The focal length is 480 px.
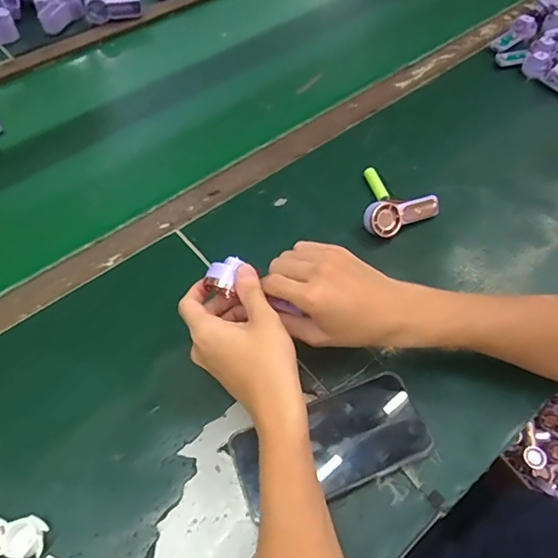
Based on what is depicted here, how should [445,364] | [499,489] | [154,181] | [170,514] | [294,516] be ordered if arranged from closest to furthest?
[294,516], [170,514], [445,364], [499,489], [154,181]

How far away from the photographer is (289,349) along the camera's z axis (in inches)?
14.63

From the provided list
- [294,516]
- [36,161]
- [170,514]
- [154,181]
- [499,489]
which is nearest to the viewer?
[294,516]

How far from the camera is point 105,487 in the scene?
41.1cm

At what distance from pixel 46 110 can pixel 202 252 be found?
1.233 feet

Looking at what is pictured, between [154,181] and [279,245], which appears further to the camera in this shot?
[154,181]

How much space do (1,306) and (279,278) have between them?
12.29 inches

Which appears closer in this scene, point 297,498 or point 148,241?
point 297,498

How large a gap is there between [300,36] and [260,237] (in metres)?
0.68

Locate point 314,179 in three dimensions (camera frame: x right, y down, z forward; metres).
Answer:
(0.045, -0.123, 0.599)

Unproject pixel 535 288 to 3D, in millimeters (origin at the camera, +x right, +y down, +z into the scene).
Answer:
(285, 10, 530)

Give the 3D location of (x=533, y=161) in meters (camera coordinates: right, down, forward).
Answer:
(0.329, -0.152, 0.615)

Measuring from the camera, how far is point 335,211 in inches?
22.82

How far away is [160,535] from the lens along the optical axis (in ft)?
1.29

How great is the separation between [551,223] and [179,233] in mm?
446

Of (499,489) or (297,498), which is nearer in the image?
(297,498)

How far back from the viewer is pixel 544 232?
57.1 centimetres

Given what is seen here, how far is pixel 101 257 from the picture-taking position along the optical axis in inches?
21.53

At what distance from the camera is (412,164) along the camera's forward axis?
63.0 cm

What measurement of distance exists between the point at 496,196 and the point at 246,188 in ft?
1.02

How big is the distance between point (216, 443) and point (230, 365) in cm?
10.5

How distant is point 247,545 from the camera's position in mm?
389

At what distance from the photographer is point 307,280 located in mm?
392
